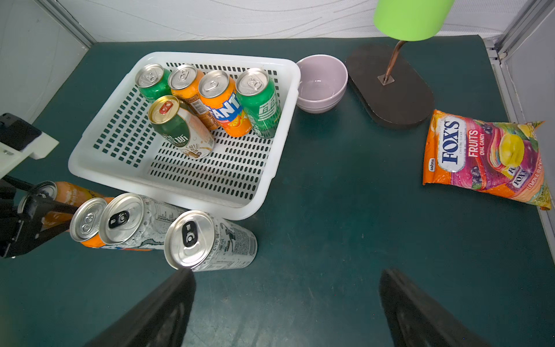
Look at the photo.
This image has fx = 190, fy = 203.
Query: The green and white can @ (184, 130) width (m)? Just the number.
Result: 0.060
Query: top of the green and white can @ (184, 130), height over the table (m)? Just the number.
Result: 0.121
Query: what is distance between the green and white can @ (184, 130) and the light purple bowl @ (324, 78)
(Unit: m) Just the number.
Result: 0.298
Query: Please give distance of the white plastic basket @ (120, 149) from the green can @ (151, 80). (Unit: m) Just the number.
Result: 0.139
